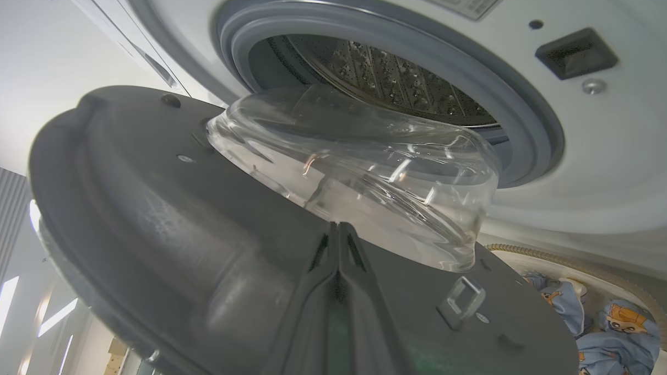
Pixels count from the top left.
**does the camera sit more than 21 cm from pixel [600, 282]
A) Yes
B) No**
A

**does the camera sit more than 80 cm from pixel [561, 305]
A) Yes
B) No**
B

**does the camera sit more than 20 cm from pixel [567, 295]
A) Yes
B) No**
A

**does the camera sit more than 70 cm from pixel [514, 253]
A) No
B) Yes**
A

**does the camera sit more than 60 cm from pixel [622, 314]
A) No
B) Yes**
A

